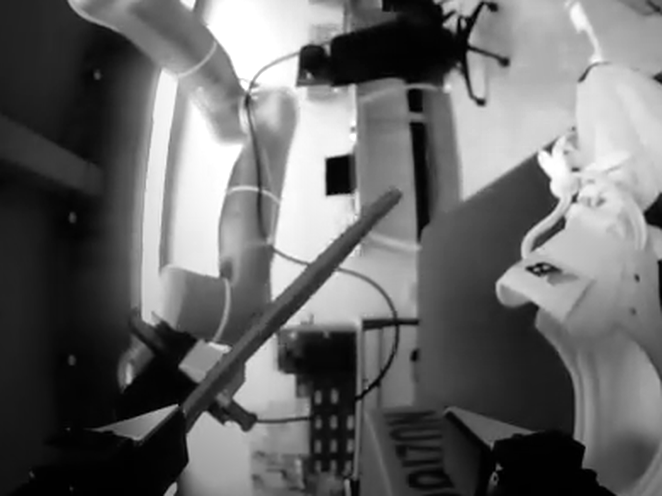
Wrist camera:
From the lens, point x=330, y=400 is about 2.67 m away.
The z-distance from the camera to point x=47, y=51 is 2.01 m.
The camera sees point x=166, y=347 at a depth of 0.28 m.
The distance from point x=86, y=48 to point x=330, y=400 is 4.08 m.
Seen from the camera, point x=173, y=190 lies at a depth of 3.23 m.
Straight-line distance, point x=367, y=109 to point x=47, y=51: 3.07 m.
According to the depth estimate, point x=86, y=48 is 2.58 m from the camera.
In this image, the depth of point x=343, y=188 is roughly 2.94 m.
